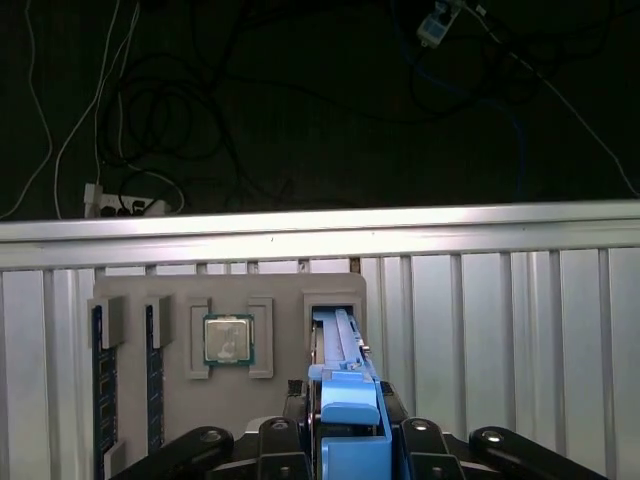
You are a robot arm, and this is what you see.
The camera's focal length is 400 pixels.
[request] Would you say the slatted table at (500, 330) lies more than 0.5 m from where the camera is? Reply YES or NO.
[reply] NO
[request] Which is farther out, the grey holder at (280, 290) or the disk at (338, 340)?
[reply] Farther: the grey holder
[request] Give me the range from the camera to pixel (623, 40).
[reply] The depth is 1.156 m.
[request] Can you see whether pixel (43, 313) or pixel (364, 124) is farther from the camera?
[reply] Pixel (364, 124) is more distant.
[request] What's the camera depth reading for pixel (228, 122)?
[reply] It's 1.130 m away.
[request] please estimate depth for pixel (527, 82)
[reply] About 1.152 m.
